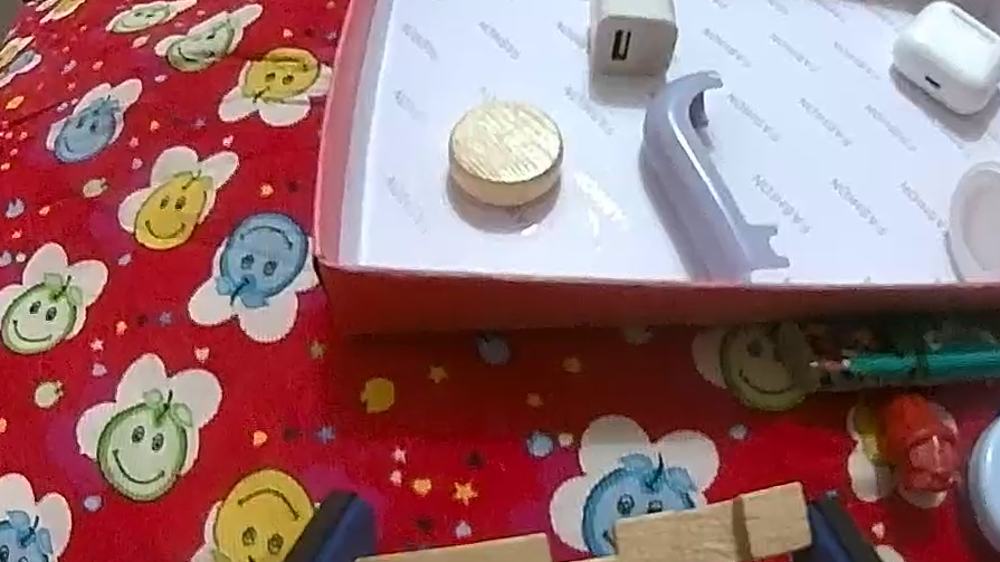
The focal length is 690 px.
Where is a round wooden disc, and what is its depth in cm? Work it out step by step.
Pixel: (505, 150)
Endpoints: (448, 150), (562, 159)
Size in the image = √((562 − 448)² + (159 − 150)²) = 114 px
Real size ≈ 3.1 cm
Distance = focal length × real size / size in the image = 690 × 3.1 / 114 = 18.8 cm
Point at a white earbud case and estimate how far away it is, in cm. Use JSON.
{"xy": [951, 55], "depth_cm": 21.2}
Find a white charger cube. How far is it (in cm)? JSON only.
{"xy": [631, 19], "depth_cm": 19.1}
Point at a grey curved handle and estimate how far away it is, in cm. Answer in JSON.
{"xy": [698, 173], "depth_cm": 17.4}
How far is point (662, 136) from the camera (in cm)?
18.2
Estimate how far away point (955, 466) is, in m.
0.14
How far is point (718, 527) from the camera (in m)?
0.11
